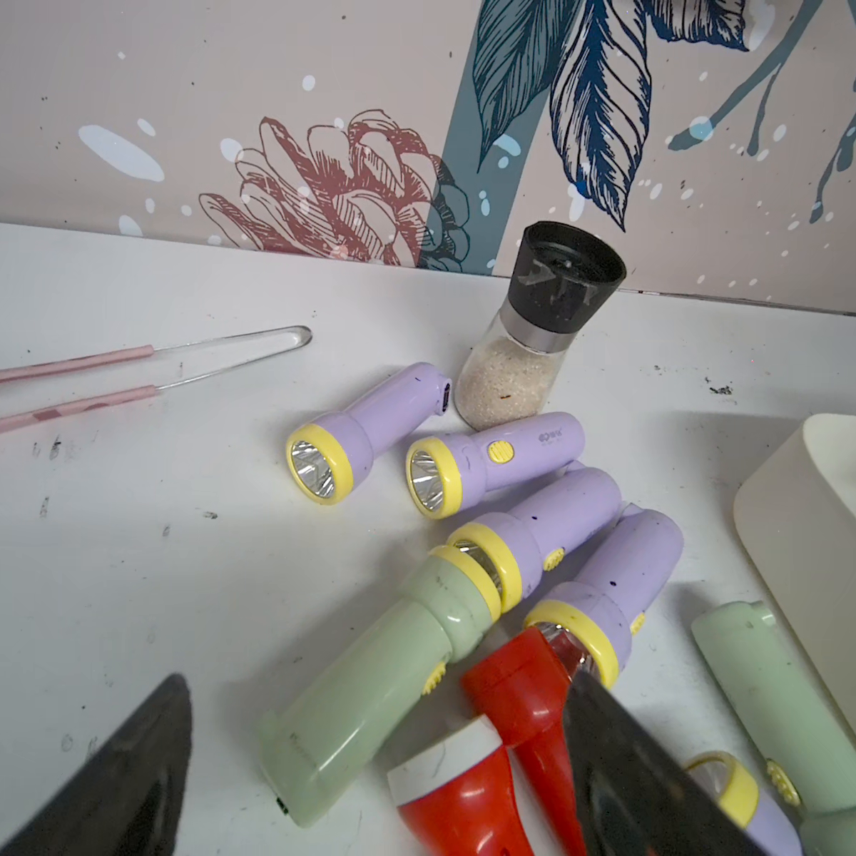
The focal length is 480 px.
Before approaching the pale green flashlight @ (382,690), the arm must first move 0.3 centimetres right and 9.5 centimetres down.
The approach-axis offset between the TCP and the pale green flashlight @ (382,690) is 6.7 centimetres.
